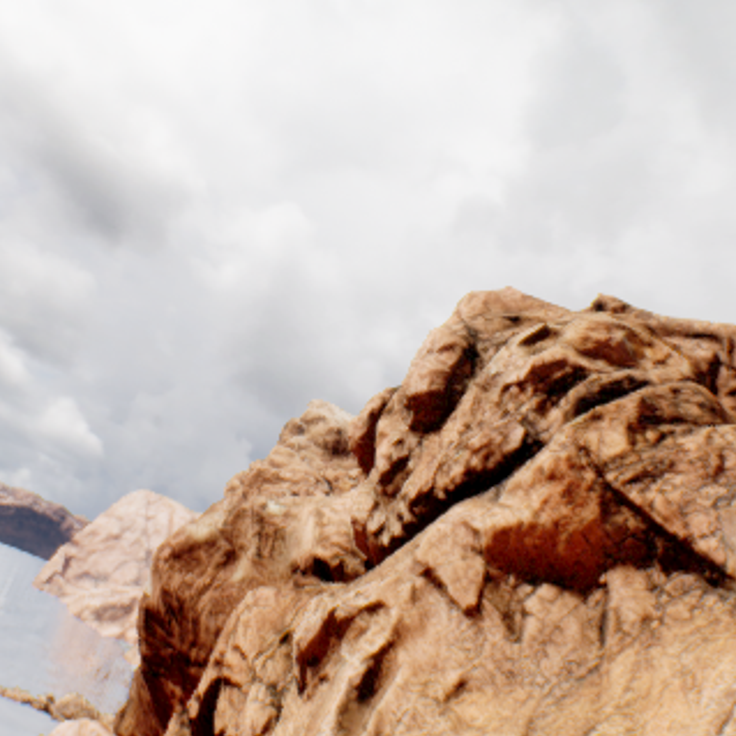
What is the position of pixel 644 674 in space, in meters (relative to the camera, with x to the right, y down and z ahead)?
(6.57, 7.19, 20.35)

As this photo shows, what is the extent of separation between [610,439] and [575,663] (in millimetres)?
6332

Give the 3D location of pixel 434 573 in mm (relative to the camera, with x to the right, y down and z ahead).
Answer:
(1733, 5530, 22316)

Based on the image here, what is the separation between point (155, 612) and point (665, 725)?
27.2 metres

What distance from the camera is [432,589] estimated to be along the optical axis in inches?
868

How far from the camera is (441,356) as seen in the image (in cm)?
2748

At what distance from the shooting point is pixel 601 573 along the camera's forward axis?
22616mm

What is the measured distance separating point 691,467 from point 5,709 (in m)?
84.3

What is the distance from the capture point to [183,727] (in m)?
26.6

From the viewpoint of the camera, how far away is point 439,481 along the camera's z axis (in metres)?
25.4

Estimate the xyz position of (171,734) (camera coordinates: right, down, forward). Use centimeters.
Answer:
(-660, 1177, 2633)

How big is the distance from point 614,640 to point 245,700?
34.2 feet

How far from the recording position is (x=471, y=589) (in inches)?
868

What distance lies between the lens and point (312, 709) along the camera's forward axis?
70.2ft

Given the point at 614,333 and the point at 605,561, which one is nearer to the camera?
the point at 605,561

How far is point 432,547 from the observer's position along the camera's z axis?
22.7 meters

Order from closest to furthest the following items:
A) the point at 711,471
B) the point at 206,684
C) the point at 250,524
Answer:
the point at 711,471
the point at 206,684
the point at 250,524

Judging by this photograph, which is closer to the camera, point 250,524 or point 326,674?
point 326,674

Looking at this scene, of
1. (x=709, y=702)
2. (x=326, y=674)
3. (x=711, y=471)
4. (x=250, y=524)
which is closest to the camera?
(x=709, y=702)

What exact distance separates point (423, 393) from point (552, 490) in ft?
19.2

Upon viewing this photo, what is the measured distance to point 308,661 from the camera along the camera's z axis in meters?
21.8

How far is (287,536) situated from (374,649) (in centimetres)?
1595

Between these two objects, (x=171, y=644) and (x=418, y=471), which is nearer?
(x=418, y=471)
